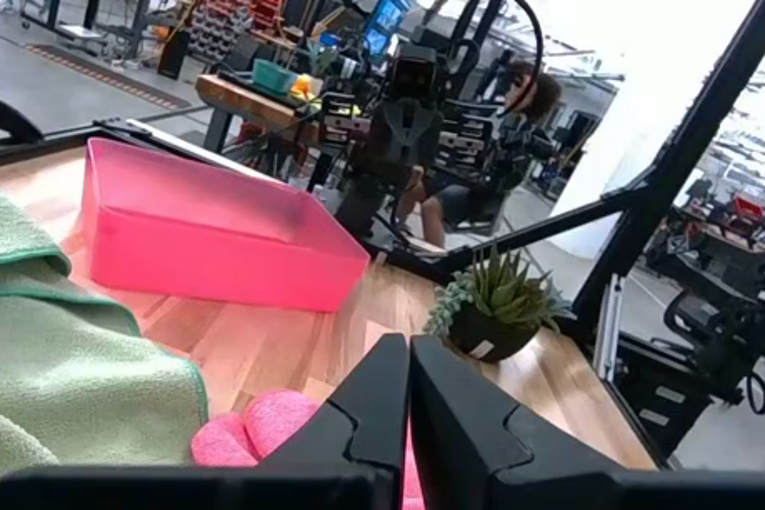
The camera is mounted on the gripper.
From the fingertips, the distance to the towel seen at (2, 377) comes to 259 millimetres.
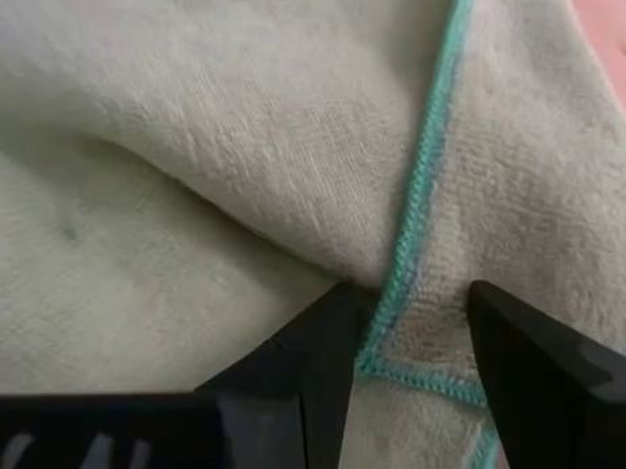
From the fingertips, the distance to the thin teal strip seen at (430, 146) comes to 41 millimetres.
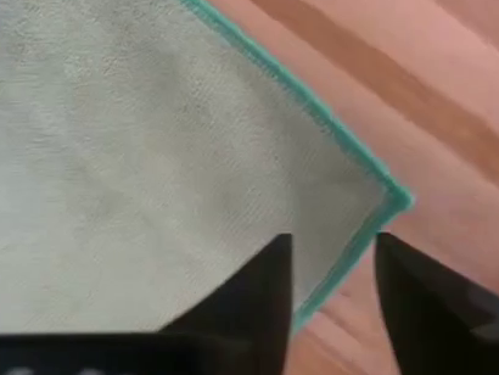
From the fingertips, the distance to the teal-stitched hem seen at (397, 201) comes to 70 millimetres.
